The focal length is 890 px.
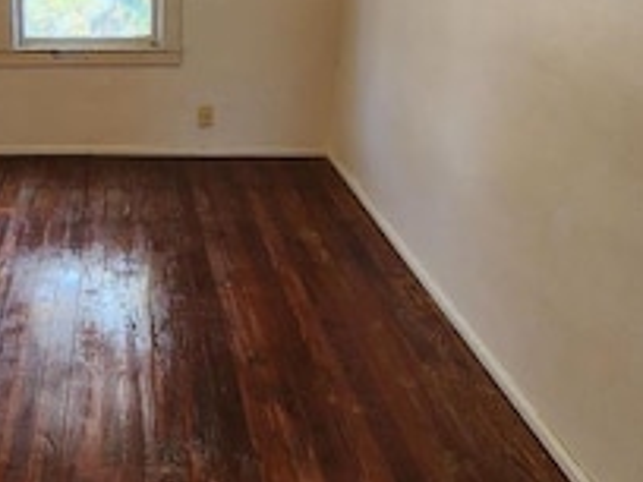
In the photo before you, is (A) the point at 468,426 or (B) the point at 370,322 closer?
(A) the point at 468,426

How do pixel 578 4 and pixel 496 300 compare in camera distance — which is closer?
pixel 578 4

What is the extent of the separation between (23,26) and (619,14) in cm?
317

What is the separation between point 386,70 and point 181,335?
166 cm

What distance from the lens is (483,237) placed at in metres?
3.02

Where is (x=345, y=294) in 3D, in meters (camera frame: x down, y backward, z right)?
(0.19, -3.37, 0.06)

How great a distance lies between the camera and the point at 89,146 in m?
4.68

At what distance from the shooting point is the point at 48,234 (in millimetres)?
3649

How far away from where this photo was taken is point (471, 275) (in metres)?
3.11

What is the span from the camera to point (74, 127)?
4635 millimetres

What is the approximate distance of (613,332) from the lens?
90.1 inches

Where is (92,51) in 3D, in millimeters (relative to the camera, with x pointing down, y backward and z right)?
(-986, -4478, -1187)

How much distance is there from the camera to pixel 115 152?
471 cm

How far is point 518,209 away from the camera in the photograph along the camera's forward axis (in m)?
2.77

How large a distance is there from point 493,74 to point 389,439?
3.81ft

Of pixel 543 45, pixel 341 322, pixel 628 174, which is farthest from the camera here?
pixel 341 322

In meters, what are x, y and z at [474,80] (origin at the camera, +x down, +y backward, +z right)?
(-0.53, -3.06, 0.47)

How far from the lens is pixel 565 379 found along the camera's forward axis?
8.24 feet

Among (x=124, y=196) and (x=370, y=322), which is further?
(x=124, y=196)

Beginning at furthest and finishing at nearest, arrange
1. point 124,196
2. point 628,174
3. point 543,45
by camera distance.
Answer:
point 124,196 > point 543,45 > point 628,174

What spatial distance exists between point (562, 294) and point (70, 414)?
1.33 meters

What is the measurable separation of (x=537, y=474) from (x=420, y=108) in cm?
156

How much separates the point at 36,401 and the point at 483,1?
186cm
